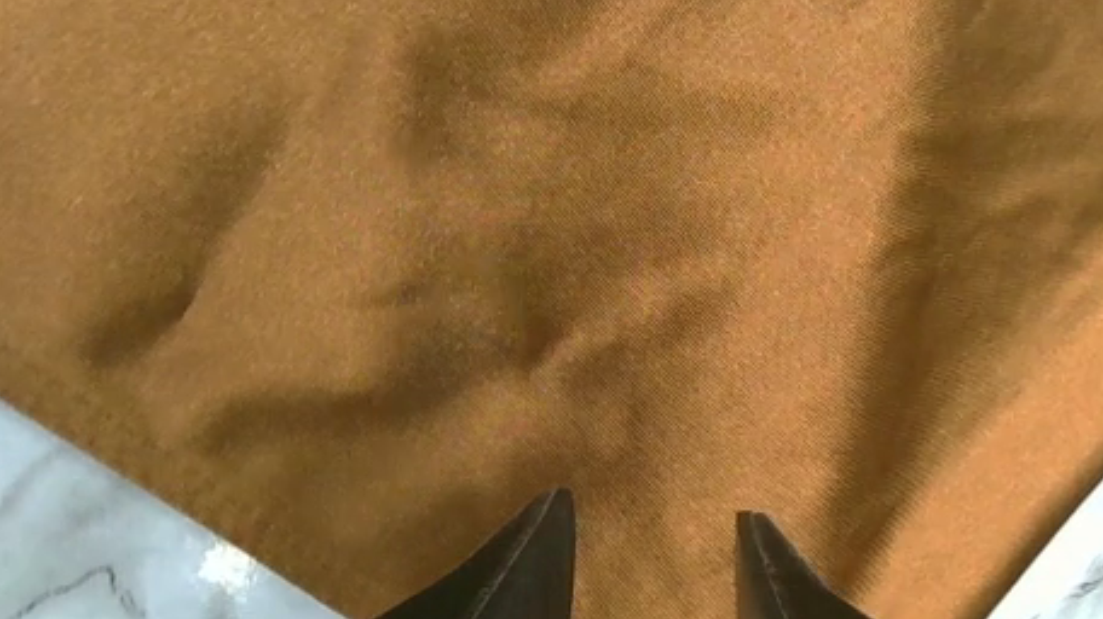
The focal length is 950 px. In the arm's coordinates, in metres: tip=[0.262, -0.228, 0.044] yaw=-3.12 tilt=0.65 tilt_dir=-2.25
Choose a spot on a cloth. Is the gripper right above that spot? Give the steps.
Cloth: at (388, 177)
Where the gripper would land: (585, 461)
Offset right in the picture ~ -0.030 m
Offset up in the picture ~ 0.053 m
Picture right, in the arm's axes = (cos(yaw), sin(yaw)) = (cos(-3.12), sin(-3.12)) = (-1.000, -0.022)
Picture up, in the arm's axes = (-sin(yaw), cos(yaw)) = (0.022, -1.000)
Move = offset right * picture right + offset up * picture up = -0.030 * (-1.000, -0.022) + 0.053 * (0.022, -1.000) = (0.031, -0.052) m
New position = tip + move = (0.262, -0.228) + (0.031, -0.052) = (0.293, -0.280) m
Length of the move = sqrt(0.031**2 + (-0.052)**2) = 0.061 m
Lined up (within 0.02 m)? 0.061 >= 0.02, so no
